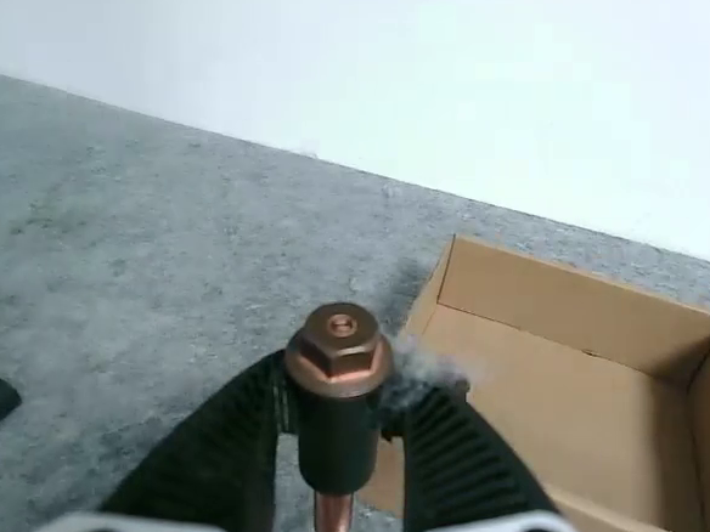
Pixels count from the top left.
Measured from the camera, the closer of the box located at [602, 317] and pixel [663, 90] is the box located at [602, 317].
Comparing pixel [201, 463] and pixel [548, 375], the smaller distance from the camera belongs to pixel [201, 463].
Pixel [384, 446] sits 20 cm from the camera.
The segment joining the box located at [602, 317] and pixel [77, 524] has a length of 29 cm.
